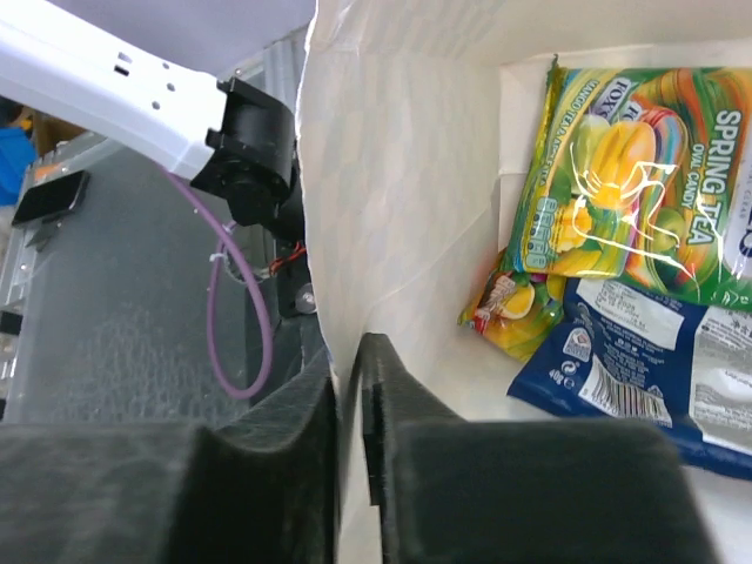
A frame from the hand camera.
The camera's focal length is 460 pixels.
### If a flashlight at the small orange pack at (503, 308) were aimed straight at the dark blue pack at (635, 370), which way across the photo would its beam point, left or right?
Right

### If a flashlight at the small orange pack at (503, 308) were aimed straight at the yellow-green packet at (623, 176), which way across the photo would its beam point, left or right?
Right

### If I crop the image to keep only what lies left of the gripper, will the yellow-green packet at (623, 176) still be in the crop?
No

